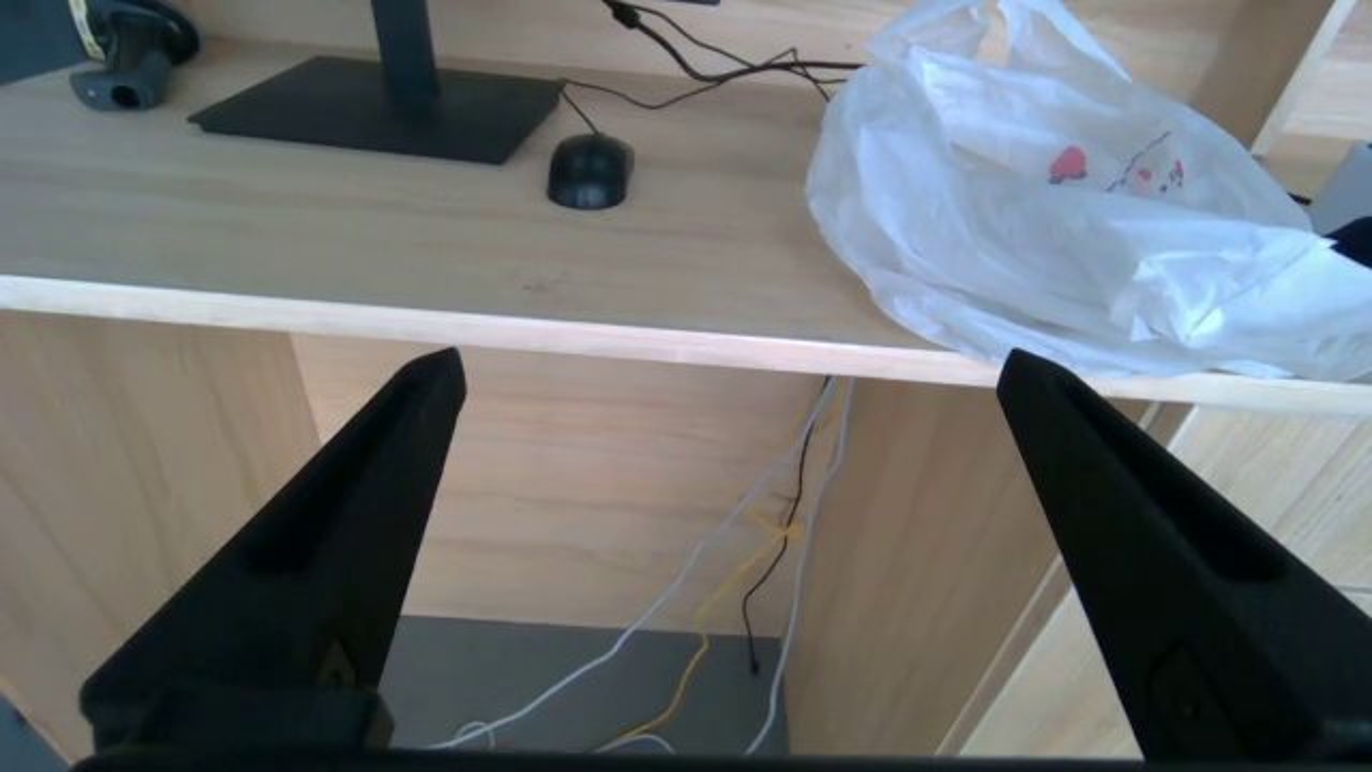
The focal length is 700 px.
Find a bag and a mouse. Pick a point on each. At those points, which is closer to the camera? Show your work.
Bag: pixel (1055, 221), depth ~ 27.7 cm
Mouse: pixel (592, 157), depth ~ 46.1 cm
Compare the depths: 27.7 < 46.1
Answer: bag
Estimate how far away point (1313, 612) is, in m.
0.074
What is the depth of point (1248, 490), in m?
0.409
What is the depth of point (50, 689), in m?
0.619
